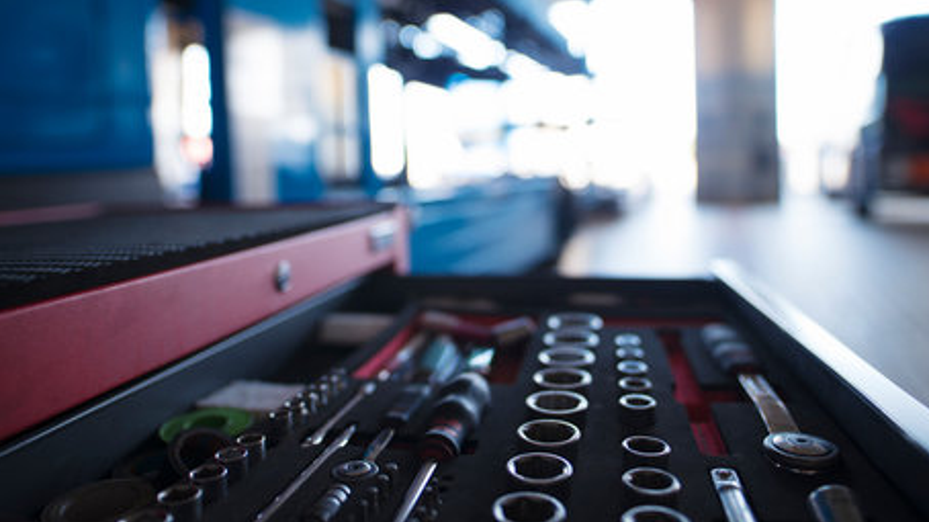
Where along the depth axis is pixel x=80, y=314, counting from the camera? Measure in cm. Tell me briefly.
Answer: Its depth is about 46.1 centimetres.
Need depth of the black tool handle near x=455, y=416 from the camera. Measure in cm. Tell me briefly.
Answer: About 49.7 centimetres from the camera.
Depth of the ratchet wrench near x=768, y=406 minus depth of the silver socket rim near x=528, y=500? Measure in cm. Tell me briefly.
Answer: Around 13.0 centimetres deeper.
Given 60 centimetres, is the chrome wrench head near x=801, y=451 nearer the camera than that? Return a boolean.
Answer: True
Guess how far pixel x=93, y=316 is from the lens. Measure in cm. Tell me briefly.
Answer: That's 47.0 centimetres.
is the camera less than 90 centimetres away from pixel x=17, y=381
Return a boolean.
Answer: True
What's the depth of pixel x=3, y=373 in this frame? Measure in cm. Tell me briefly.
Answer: Depth: 40.6 centimetres.
